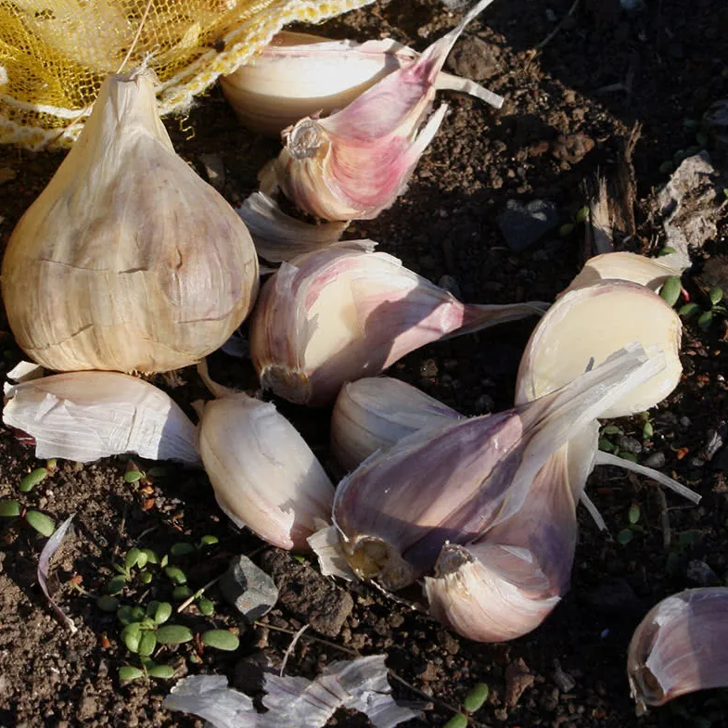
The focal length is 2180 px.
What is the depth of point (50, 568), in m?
0.363
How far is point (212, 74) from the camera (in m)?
0.414
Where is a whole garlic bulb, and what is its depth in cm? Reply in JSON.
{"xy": [125, 249], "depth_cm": 36.8}
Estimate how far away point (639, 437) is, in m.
0.385
